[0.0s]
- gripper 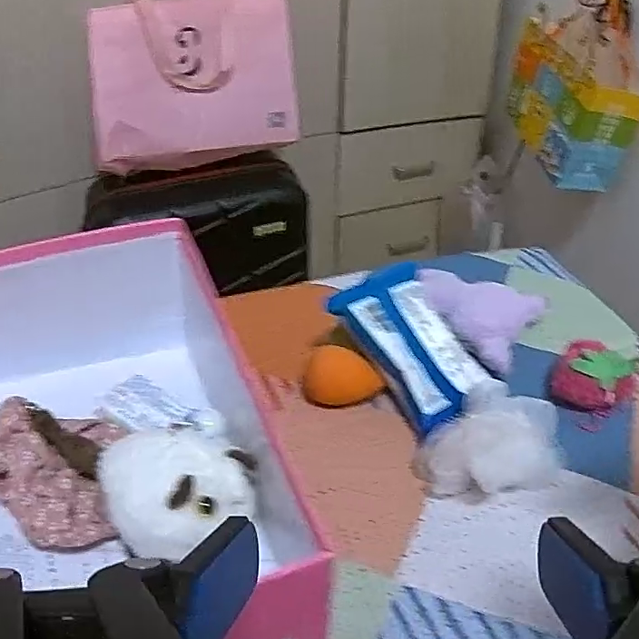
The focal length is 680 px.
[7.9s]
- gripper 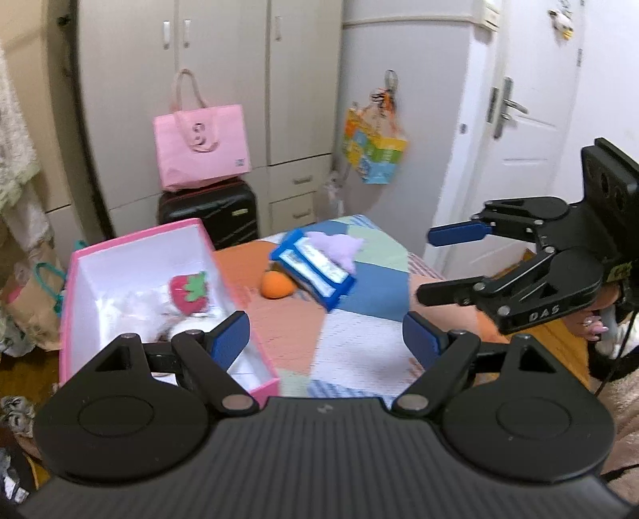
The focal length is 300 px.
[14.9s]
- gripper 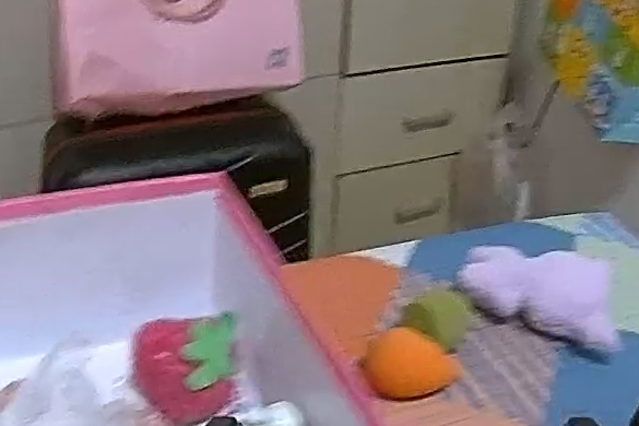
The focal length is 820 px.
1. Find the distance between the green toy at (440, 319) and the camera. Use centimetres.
It's roughly 49.7 centimetres from the lens.
